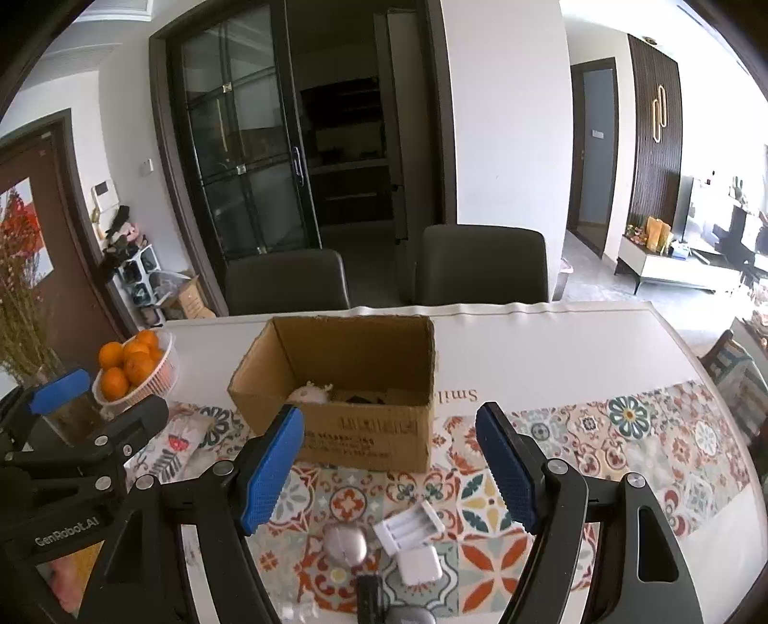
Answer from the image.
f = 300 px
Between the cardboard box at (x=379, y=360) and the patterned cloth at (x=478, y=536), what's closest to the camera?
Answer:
the patterned cloth
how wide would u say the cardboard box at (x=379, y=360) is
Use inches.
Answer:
7.8 in
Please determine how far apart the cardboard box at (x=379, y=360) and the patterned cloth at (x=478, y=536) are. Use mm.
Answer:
279 mm
